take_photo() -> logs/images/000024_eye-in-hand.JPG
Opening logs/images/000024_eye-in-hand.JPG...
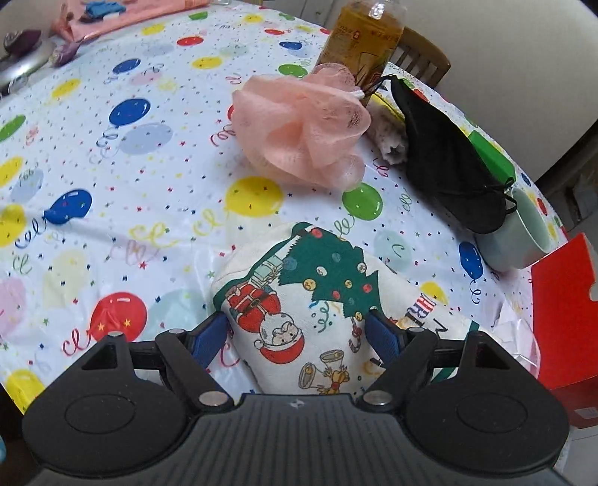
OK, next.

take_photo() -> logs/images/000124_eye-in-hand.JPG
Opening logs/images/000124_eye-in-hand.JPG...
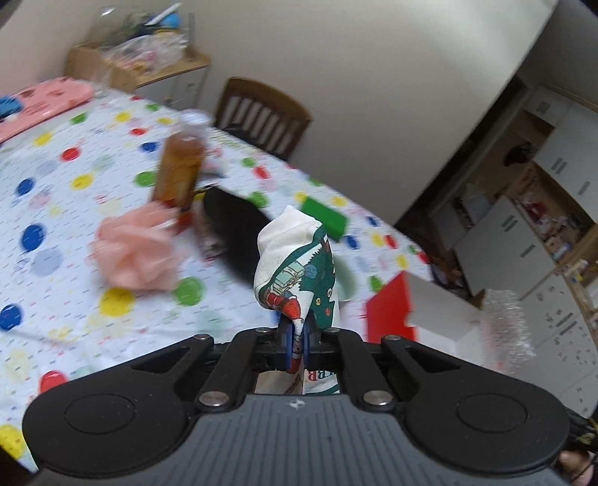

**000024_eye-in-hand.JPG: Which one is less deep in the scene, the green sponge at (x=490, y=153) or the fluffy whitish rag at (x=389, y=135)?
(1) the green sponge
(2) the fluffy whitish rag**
2

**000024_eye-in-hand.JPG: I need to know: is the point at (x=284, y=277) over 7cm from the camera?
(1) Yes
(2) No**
1

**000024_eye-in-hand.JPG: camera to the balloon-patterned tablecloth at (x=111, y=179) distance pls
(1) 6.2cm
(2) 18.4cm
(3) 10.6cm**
2

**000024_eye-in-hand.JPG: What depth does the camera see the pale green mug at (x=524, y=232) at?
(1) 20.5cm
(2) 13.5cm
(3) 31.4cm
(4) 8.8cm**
1

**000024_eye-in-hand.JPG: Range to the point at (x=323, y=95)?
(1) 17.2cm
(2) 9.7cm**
1

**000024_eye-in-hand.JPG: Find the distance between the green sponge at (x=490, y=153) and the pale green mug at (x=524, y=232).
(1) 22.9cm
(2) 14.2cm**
1

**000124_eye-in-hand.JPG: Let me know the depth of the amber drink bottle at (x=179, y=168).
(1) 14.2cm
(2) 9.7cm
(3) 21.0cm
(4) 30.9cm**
4

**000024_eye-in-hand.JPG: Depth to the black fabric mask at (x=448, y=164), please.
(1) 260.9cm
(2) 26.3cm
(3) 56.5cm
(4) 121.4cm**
2

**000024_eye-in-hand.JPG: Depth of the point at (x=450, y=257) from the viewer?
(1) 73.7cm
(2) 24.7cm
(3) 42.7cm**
2

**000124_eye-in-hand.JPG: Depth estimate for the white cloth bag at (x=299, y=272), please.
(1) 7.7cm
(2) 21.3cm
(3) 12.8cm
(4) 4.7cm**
3

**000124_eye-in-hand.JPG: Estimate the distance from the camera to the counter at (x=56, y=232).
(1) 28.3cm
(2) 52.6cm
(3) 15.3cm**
1

